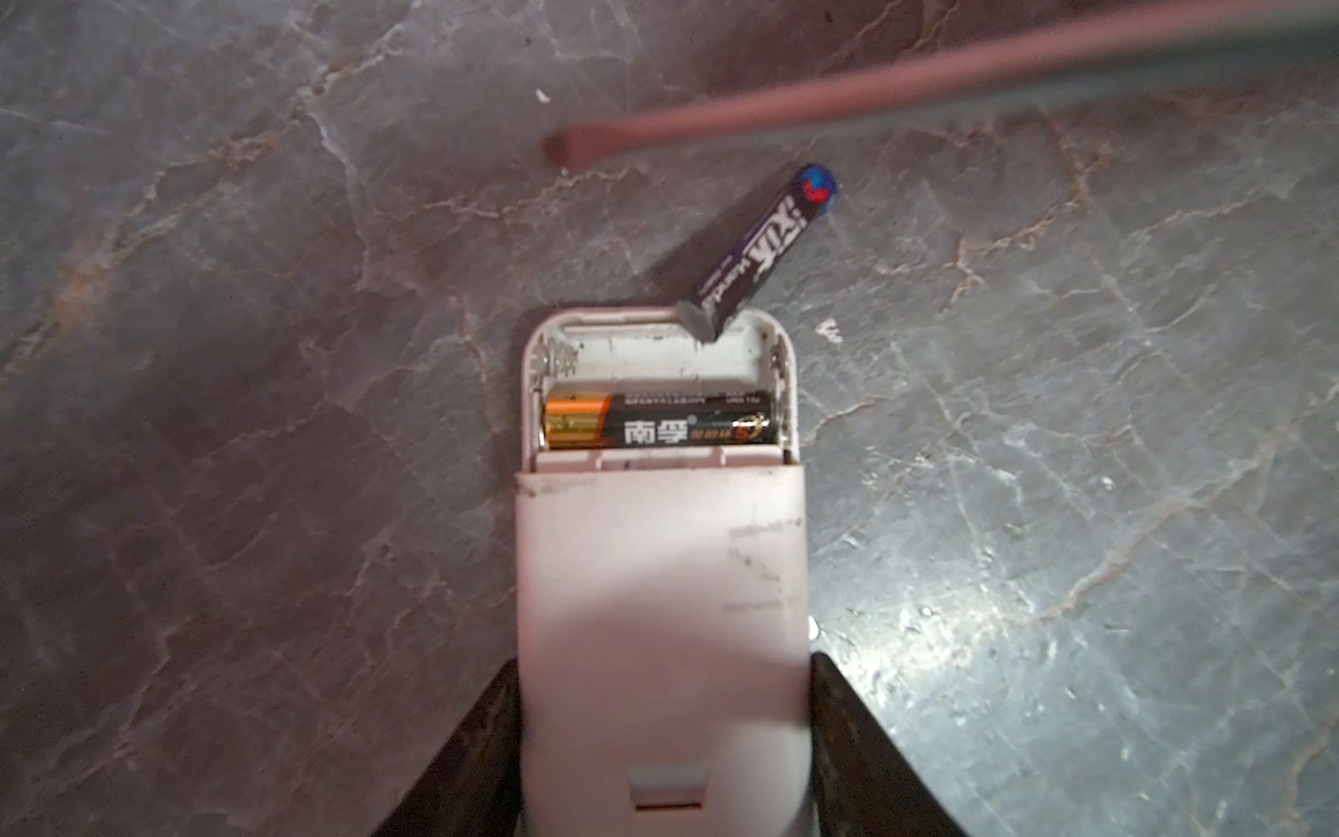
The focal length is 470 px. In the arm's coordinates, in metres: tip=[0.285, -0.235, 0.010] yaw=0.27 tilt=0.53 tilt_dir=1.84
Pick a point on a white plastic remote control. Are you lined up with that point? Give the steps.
White plastic remote control: pixel (660, 593)
Going straight down, the gripper lands at: (660, 688)
Offset right in the picture ≈ 0.000 m
Offset up in the picture ≈ 0.021 m
Picture right, in the arm's axes = (cos(yaw), sin(yaw)) = (cos(0.27), sin(0.27)) = (0.964, 0.267)
Picture up, in the arm's axes = (-sin(yaw), cos(yaw)) = (-0.267, 0.964)
Move = offset right × picture right + offset up × picture up = 0.000 × (0.964, 0.267) + 0.021 × (-0.267, 0.964) = (-0.006, 0.020) m
Goal = tip + move = (0.285, -0.235) + (-0.006, 0.020) = (0.279, -0.215) m
Length of the move = √((-0.006)² + 0.020²) = 0.021 m
Lined up (within 0.02 m)? 0.021 ≥ 0.02, so no
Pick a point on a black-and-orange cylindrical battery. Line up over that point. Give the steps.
Black-and-orange cylindrical battery: pixel (660, 430)
Going straight down, the gripper lands at: (660, 688)
Offset right in the picture ≈ 0.000 m
Offset up in the picture ≈ 0.049 m
Picture right, in the arm's axes = (cos(yaw), sin(yaw)) = (cos(0.27), sin(0.27)) = (0.964, 0.267)
Picture up, in the arm's axes = (-sin(yaw), cos(yaw)) = (-0.267, 0.964)
Move = offset right × picture right + offset up × picture up = 0.000 × (0.964, 0.267) + 0.049 × (-0.267, 0.964) = (-0.013, 0.047) m
Goal = tip + move = (0.285, -0.235) + (-0.013, 0.047) = (0.272, -0.188) m
Length of the move = √((-0.013)² + 0.047²) = 0.049 m
Already lined up (within 0.02 m)? 0.049 ≥ 0.02, so no
